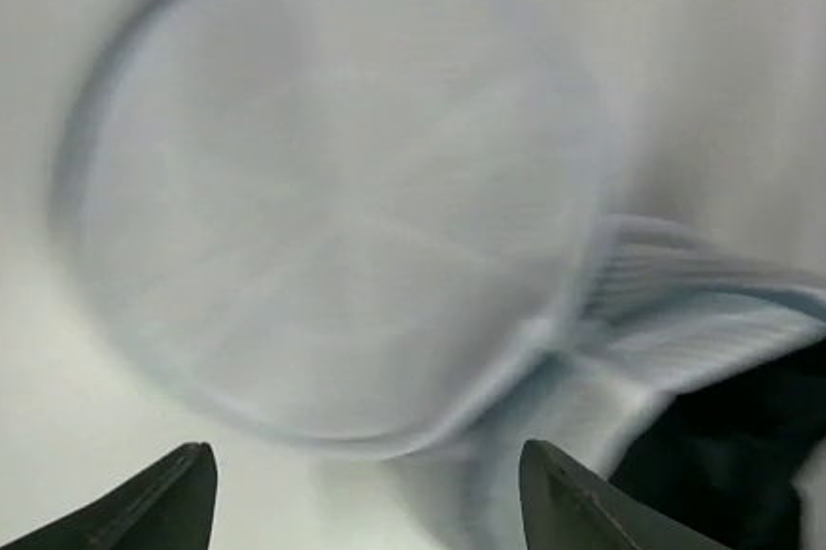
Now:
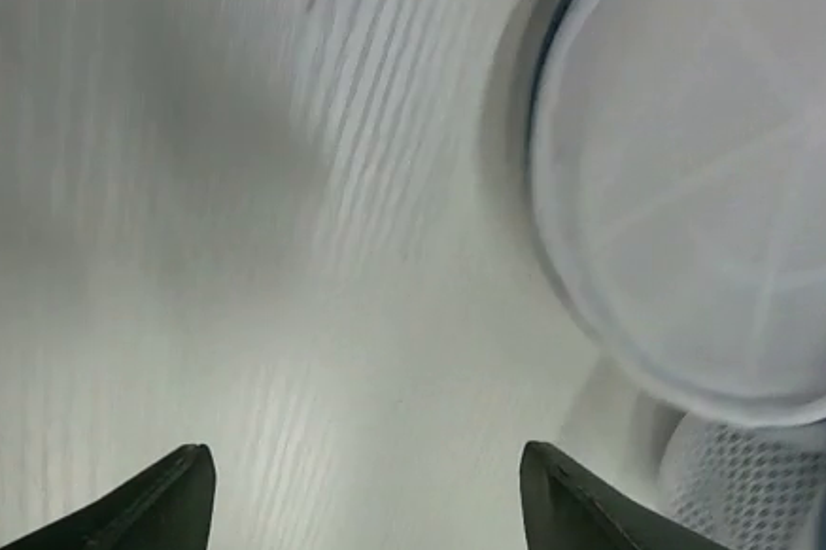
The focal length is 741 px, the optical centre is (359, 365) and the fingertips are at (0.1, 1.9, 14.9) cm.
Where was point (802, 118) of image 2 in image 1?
[336, 215]
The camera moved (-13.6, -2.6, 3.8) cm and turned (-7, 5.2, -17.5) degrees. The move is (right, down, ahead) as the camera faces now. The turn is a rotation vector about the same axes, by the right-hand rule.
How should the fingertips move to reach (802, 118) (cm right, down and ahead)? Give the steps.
Match in image 1: (336, 215)
Lens distortion: small
Corrected for the turn = (336, 215) rotated by (7, -5.2, 17.5) degrees = (330, 108)
Parallax in x = 330 − 802 = -472 px
Pixels from centre = 330 − 359 = -29 px
Depth = (focal length × move right − pixels from centre × move ahead) ÷ parallax = (741 × (-13.6) − (-29) × 3.8) ÷ (-472) = (-10077.6 − (-110.2)) ÷ (-472) = -9967.4 ÷ (-472) = 21.1 cm
Right of the camera ≈ 12.8 cm
Down from the camera ≈ -7.2 cm
From the fingertips = (right, down, depth) − fingertips = (12.8, -7.2, 21.1) − (0.1, 1.9, 14.9) = (12.7, -9.1, 6.2) cm
If I closed now, would that point be between the fingertips? no
